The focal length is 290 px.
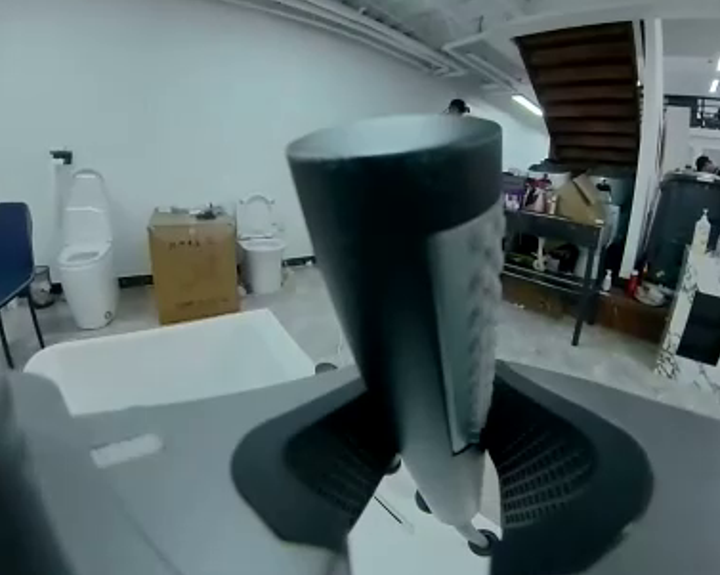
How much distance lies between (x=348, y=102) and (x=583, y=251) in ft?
9.585

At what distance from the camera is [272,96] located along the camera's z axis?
8.114 feet

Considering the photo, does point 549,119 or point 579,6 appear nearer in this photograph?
point 579,6

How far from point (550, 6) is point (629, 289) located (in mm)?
2669

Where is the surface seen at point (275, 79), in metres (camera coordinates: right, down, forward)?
(-0.935, -1.933, 2.417)

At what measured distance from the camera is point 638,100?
1.742m

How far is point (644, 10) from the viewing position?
0.821 metres

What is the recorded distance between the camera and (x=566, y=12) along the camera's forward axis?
1287mm

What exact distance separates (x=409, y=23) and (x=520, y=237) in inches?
111.65

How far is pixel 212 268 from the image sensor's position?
2.029 metres

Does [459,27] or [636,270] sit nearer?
[636,270]

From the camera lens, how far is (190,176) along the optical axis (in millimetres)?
2420

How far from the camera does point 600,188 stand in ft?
7.382

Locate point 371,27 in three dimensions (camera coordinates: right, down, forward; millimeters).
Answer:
(-56, -2570, 2233)

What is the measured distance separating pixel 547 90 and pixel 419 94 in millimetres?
1719

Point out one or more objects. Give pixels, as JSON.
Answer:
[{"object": "black handle", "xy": [405, 300]}]

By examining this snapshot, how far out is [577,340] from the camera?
1654mm

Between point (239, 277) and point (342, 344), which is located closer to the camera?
point (342, 344)
